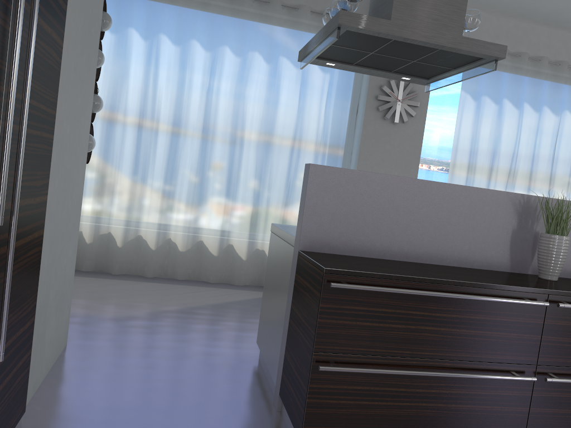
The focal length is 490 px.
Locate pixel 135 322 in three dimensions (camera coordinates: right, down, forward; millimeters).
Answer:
(-1133, 817, 3727)

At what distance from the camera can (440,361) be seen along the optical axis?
2217mm

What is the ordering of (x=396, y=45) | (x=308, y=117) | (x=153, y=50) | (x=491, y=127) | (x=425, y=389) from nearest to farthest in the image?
1. (x=425, y=389)
2. (x=396, y=45)
3. (x=153, y=50)
4. (x=308, y=117)
5. (x=491, y=127)

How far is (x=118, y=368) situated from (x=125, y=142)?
9.44 feet

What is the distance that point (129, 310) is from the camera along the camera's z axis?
13.1 ft

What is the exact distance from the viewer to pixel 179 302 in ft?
14.6

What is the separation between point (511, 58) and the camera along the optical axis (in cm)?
597

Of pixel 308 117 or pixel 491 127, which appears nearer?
pixel 308 117

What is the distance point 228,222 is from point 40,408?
3265 millimetres

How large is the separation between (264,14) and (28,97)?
427 centimetres

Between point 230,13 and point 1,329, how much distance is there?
450 centimetres

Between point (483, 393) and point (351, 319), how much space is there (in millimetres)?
750

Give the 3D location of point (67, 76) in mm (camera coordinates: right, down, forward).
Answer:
(-1031, -651, 2342)

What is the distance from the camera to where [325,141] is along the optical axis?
5.57m

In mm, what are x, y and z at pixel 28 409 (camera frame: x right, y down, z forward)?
(-1181, 899, 2274)

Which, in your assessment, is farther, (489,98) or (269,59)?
(489,98)

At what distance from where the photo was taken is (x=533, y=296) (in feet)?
7.50

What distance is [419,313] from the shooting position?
2.17 meters

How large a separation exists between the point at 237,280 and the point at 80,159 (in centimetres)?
286

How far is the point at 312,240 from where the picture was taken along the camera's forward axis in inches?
99.9

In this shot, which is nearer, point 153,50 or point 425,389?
point 425,389

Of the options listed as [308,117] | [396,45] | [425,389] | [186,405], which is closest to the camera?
[425,389]

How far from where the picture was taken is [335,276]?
2.08 metres
